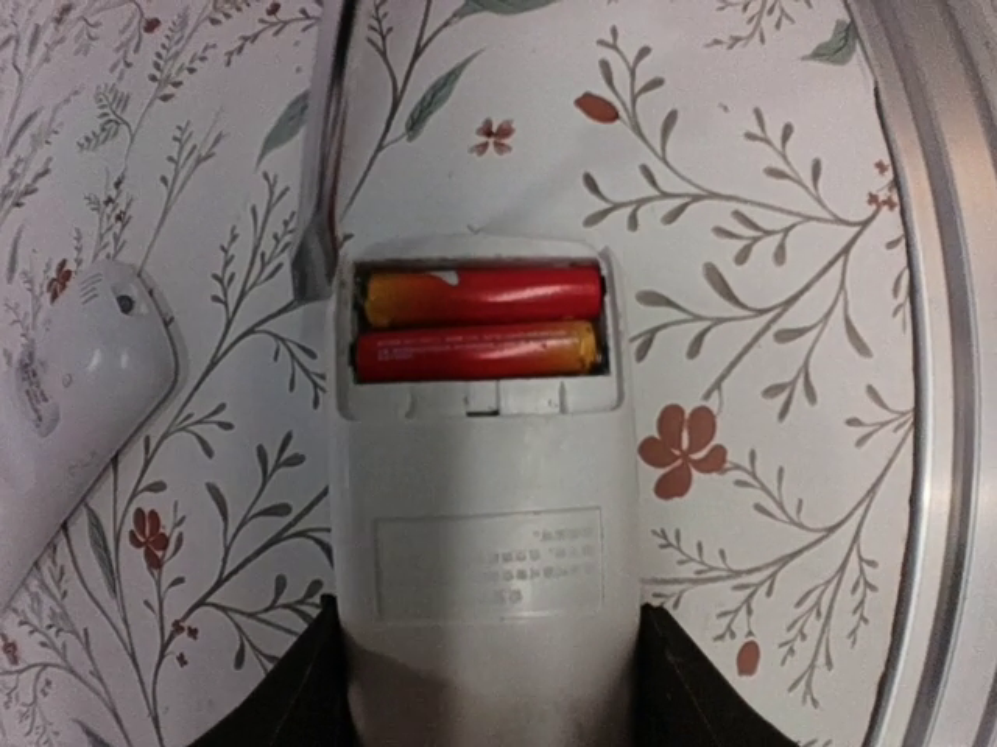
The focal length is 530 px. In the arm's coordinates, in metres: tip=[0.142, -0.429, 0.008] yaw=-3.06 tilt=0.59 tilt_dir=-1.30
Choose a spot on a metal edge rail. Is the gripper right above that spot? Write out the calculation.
Metal edge rail: pixel (935, 389)
Spot straight below the gripper: (495, 634)
Offset right in the image ≈ 0.102 m
Offset up in the image ≈ 0.046 m
Image right, in the arm's axes = (cos(yaw), sin(yaw)) = (cos(-3.06), sin(-3.06)) = (-0.997, -0.082)
Image up, in the arm's axes = (-sin(yaw), cos(yaw)) = (0.082, -0.997)
Move = offset right * image right + offset up * image up = 0.102 * (-0.997, -0.082) + 0.046 * (0.082, -0.997) = (-0.098, -0.054) m
New position = tip + move = (0.142, -0.429) + (-0.098, -0.054) = (0.044, -0.483) m
Length of the move = sqrt((-0.098)^2 + (-0.054)^2) = 0.112 m
Lined up (within 0.02 m)? 0.112 >= 0.02, so no
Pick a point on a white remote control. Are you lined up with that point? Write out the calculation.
White remote control: pixel (483, 514)
Spot straight below the gripper: (495, 634)
Offset right in the image ≈ 0.000 m
Offset up in the image ≈ 0.026 m
Image right, in the arm's axes = (cos(yaw), sin(yaw)) = (cos(-3.06), sin(-3.06)) = (-0.997, -0.082)
Image up, in the arm's axes = (-sin(yaw), cos(yaw)) = (0.082, -0.997)
Move = offset right * image right + offset up * image up = 0.000 * (-0.997, -0.082) + 0.026 * (0.082, -0.997) = (0.002, -0.026) m
New position = tip + move = (0.142, -0.429) + (0.002, -0.026) = (0.144, -0.455) m
Length of the move = sqrt(0.002^2 + (-0.026)^2) = 0.026 m
Lined up (within 0.02 m)? 0.026 >= 0.02, so no
